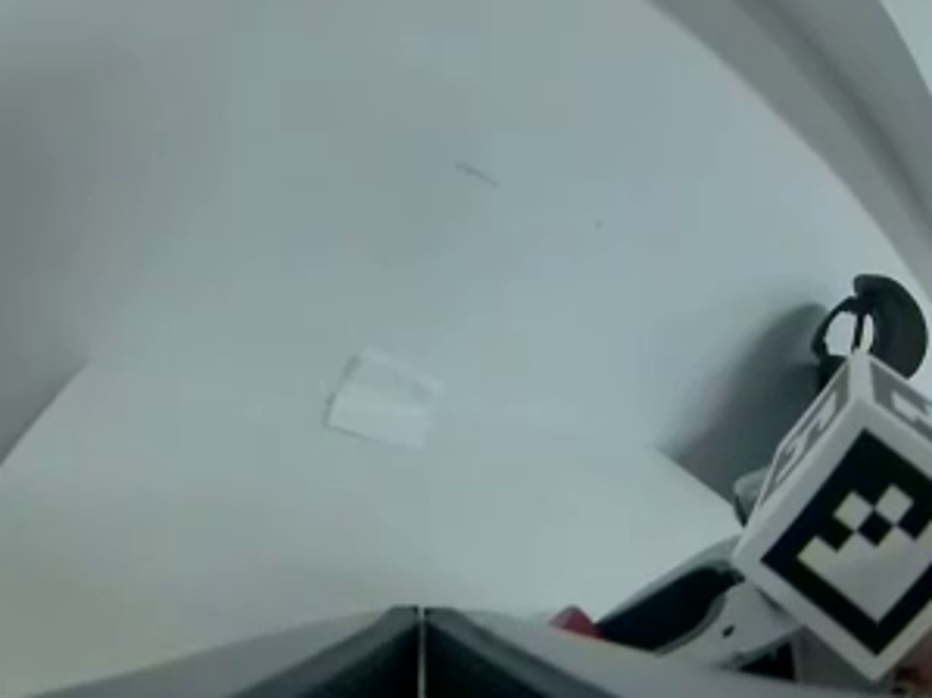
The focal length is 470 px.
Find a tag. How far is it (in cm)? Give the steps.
Pixel: (378, 403)
Edges: (336, 383), (437, 416)
Size in pixels = sqrt((437 - 336)**2 + (416 - 383)**2) = 106 px
Actual size ~ 12.3 cm
Depth = focal length * actual size / size in pixels = 470 * 12.3 / 106 = 54.5 cm
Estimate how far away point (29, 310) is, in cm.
36.7
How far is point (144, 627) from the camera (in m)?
0.195
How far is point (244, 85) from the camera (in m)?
0.360
